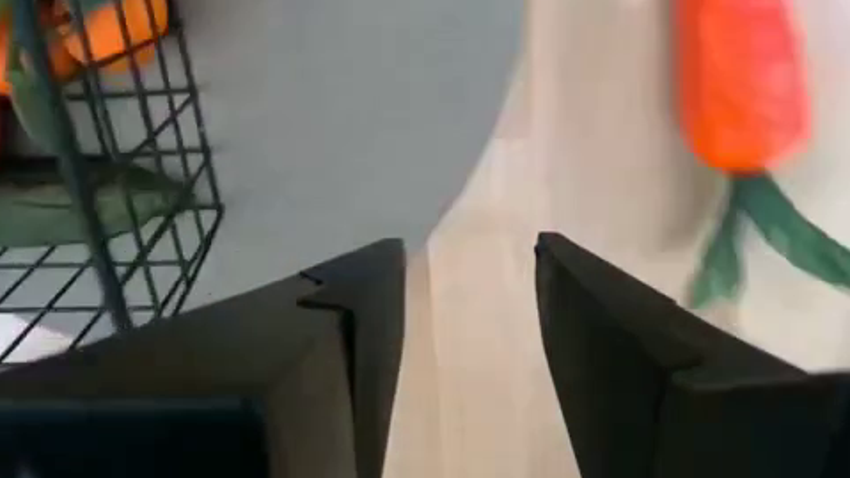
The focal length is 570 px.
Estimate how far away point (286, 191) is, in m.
0.210
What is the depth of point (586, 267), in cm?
9.2
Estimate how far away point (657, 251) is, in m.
0.197
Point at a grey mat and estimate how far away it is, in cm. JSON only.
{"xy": [357, 50], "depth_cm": 19.1}
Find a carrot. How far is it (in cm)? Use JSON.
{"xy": [731, 32], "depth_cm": 16.8}
